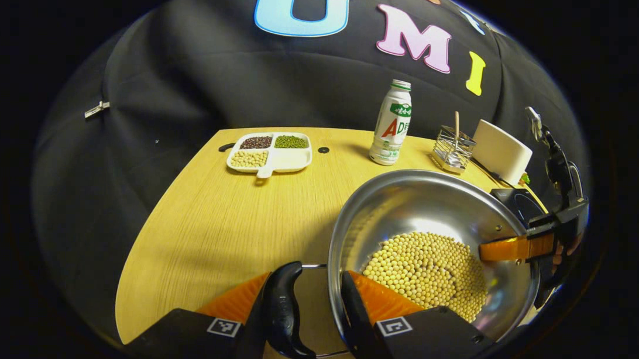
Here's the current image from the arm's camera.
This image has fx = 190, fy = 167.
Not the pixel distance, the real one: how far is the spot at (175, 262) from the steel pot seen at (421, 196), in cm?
Around 32.4 centimetres
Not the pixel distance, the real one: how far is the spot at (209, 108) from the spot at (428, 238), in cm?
Around 63.9 centimetres
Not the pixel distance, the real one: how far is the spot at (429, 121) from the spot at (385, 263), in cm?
Around 73.4 centimetres
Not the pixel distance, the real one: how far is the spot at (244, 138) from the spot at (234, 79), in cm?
Around 24.9 centimetres
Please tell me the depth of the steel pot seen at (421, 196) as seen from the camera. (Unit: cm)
Around 22.8 centimetres
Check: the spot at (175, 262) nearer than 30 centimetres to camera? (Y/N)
Y
